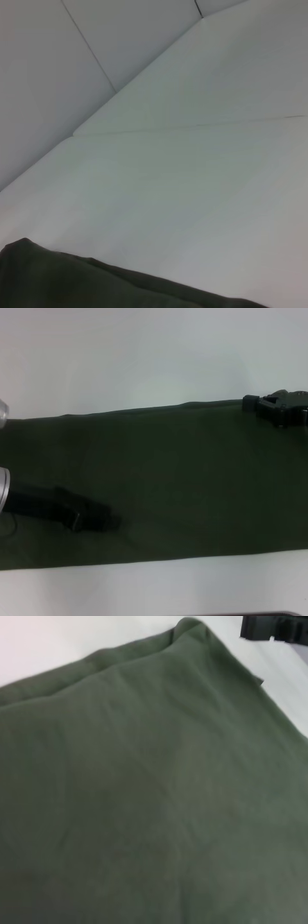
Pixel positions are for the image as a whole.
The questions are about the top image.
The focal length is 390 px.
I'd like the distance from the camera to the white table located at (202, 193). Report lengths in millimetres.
Approx. 442 mm.
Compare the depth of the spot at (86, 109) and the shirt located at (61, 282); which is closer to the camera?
The shirt located at (61, 282).
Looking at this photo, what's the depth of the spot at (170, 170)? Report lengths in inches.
Approx. 20.7 in.
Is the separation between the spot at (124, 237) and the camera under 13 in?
No.
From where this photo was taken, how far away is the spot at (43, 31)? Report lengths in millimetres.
Approx. 891 mm.
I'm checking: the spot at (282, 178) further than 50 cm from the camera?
No.
